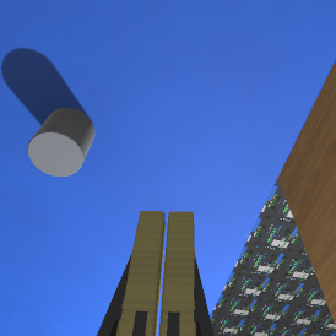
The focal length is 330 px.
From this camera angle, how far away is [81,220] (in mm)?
319

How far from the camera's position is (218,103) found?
0.24 meters

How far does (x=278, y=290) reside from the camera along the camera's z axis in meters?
1.75

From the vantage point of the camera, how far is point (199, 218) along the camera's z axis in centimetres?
31.3

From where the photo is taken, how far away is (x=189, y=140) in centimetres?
26.4

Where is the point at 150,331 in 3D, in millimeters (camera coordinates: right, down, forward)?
(-3, 32, 68)

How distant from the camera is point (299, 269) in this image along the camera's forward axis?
1.65m

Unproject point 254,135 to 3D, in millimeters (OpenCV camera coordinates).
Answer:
(69, -26, 259)

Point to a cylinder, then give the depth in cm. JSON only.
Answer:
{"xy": [61, 142], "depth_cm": 22.6}

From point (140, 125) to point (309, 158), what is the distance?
76.0 centimetres

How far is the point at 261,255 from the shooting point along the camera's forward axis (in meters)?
1.60

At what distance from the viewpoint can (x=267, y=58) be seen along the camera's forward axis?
224 millimetres

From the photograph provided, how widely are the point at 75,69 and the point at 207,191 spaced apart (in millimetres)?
148
